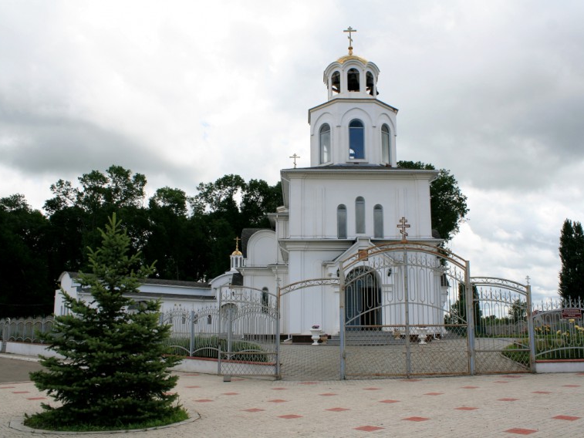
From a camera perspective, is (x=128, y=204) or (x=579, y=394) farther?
(x=128, y=204)

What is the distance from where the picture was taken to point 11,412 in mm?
9300

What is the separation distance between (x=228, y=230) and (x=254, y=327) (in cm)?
4617

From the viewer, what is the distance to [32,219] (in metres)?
55.5

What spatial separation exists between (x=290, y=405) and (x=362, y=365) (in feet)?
18.1

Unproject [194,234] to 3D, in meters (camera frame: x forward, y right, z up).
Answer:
(60.11, -10.62, -1.73)

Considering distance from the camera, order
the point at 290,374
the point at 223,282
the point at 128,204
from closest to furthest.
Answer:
the point at 290,374, the point at 223,282, the point at 128,204

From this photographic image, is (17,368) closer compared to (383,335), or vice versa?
(383,335)

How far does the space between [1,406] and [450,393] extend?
8.29 metres

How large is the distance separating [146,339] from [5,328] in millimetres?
22513

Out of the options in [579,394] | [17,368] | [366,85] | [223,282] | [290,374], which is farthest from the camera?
[223,282]

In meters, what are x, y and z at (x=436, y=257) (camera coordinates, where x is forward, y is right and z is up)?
(15.43, 4.09, -1.10)

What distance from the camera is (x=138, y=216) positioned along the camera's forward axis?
2164 inches

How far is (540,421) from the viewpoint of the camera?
749 centimetres

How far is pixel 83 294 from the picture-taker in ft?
100

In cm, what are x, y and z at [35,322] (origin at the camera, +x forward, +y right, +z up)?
(2405, -1116, -451)

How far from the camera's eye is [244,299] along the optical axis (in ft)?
47.7

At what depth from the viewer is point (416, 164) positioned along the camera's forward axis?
48.9m

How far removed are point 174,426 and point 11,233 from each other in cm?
4758

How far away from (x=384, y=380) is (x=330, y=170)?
51.3 ft

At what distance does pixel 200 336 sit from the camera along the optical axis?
15.9 metres

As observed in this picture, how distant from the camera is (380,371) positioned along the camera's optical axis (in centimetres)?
1396

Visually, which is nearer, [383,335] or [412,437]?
[412,437]
